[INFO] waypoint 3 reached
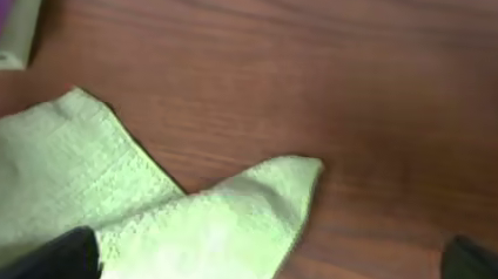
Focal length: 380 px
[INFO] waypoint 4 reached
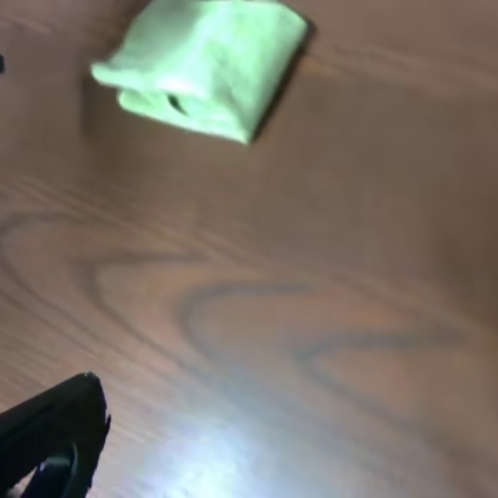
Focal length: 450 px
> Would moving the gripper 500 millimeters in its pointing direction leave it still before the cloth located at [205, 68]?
nope
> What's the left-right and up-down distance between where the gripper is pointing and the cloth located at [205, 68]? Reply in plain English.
87 millimeters left and 54 millimeters up to line up with the cloth located at [205, 68].
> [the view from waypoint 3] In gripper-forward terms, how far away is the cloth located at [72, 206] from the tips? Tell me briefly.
145 millimeters along the approach axis.
